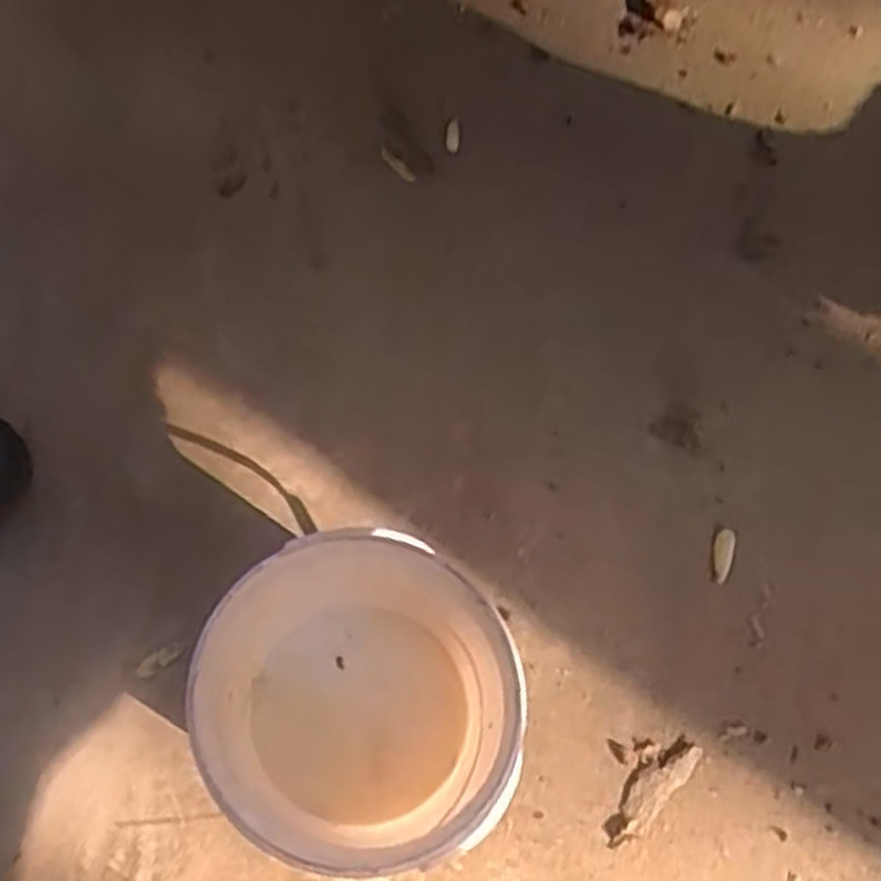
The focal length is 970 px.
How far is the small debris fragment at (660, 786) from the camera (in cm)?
59.1
